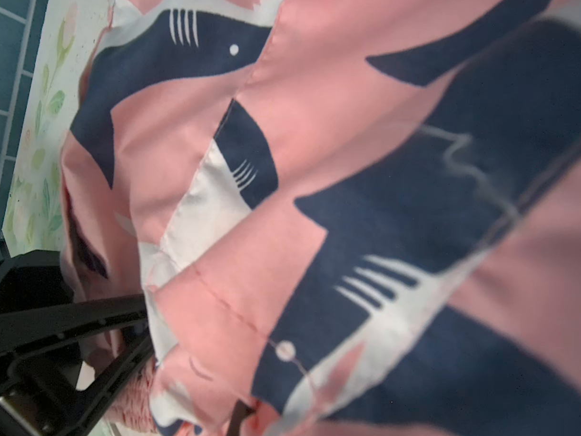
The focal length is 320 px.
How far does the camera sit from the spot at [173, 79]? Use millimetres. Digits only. 130
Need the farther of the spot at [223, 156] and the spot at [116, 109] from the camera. spot at [116, 109]
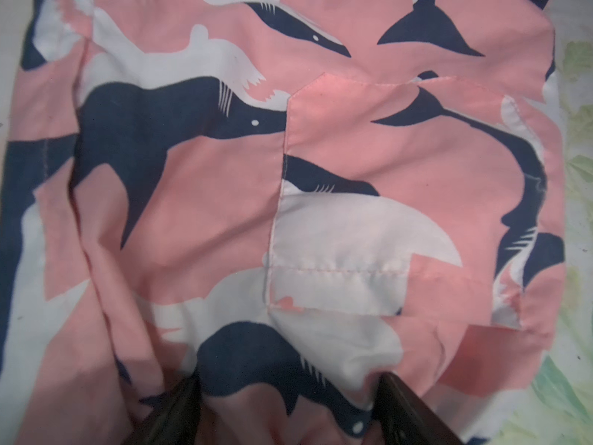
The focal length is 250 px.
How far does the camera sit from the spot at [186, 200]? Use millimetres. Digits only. 99
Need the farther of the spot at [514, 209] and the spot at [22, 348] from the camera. spot at [514, 209]
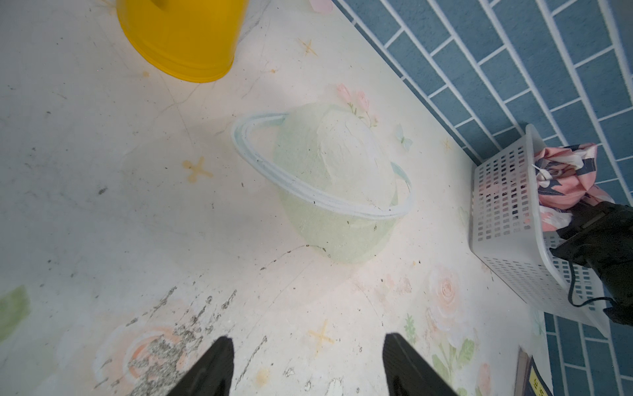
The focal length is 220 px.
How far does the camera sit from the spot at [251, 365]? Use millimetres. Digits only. 183
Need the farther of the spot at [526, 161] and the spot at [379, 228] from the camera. spot at [526, 161]
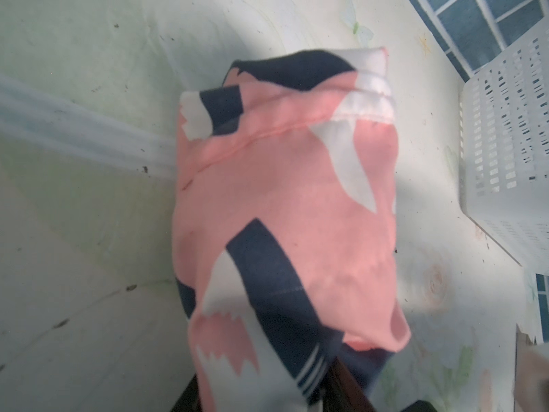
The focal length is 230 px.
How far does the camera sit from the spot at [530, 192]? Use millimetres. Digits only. 230
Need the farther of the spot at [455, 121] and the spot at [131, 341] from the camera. spot at [455, 121]
